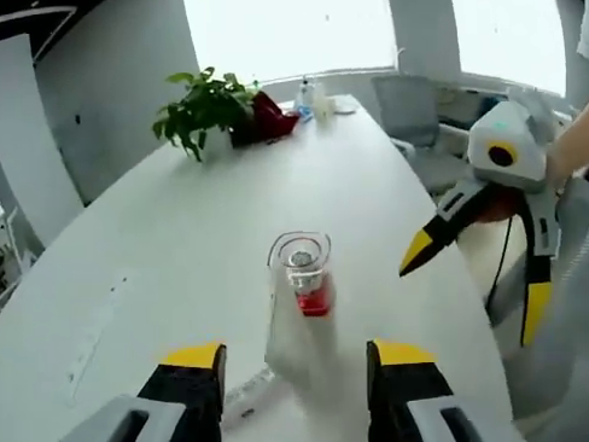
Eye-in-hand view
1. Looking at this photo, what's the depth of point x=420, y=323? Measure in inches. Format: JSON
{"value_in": 10.4}
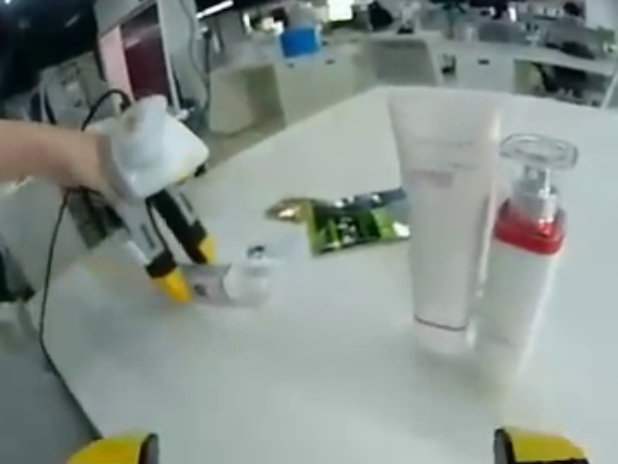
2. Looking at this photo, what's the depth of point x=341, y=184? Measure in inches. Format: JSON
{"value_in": 21.2}
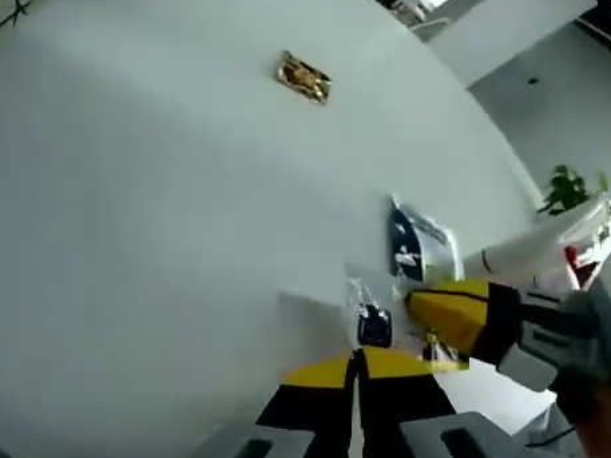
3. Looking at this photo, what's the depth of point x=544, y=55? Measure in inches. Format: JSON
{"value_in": 77.7}
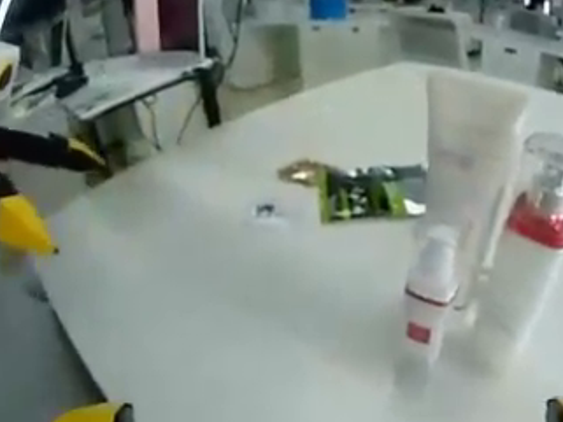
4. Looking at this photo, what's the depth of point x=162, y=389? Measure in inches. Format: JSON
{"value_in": 9.8}
